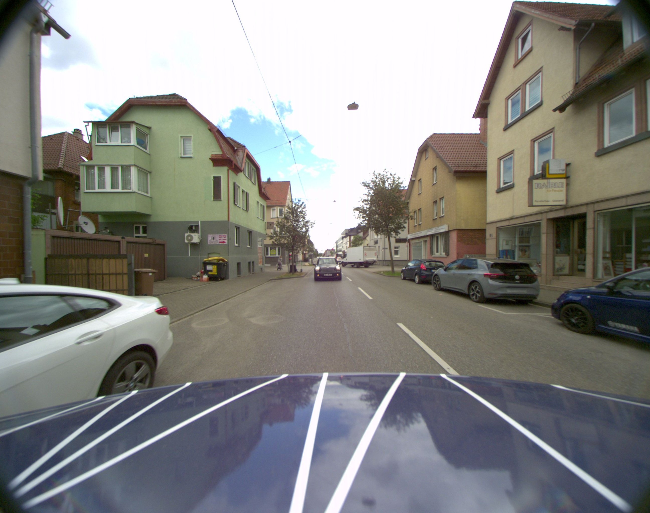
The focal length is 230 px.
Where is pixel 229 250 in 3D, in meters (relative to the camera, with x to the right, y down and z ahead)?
(-6.50, -0.60, 15.33)

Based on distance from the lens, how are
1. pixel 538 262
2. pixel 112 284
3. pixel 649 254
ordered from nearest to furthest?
pixel 112 284
pixel 649 254
pixel 538 262

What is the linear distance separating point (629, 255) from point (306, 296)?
41.6 feet

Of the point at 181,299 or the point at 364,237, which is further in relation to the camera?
the point at 364,237

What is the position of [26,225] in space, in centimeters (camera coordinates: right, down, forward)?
(-648, -73, 494)

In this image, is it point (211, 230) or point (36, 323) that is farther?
point (211, 230)

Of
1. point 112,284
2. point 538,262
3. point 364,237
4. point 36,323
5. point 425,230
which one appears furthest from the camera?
point 364,237

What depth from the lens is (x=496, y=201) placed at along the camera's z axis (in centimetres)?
1247

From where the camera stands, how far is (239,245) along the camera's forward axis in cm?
1743

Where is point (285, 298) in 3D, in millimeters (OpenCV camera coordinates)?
(-1666, 1625, 9284)

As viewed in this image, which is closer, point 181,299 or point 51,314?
point 51,314

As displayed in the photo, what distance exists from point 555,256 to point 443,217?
899 cm

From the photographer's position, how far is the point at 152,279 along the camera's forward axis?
8.59 meters

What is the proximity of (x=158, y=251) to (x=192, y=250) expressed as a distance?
2153 mm

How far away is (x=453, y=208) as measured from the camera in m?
16.6

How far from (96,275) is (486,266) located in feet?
43.1

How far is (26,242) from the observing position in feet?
16.1

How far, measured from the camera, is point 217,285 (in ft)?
43.3

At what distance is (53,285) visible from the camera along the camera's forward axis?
25.3ft

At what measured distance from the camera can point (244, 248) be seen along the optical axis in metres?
18.3

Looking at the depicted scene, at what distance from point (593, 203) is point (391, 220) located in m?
12.8

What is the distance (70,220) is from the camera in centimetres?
1605

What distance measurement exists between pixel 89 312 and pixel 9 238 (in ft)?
16.3
